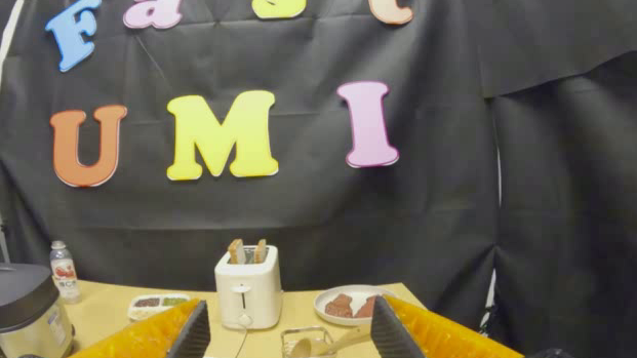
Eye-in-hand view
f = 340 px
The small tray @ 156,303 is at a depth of 27.8 inches.
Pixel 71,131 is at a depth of 34.1 inches.
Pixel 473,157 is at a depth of 41.3 inches.
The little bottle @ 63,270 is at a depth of 25.1 inches.
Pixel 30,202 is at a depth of 31.4 inches.
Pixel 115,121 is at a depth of 36.2 inches.
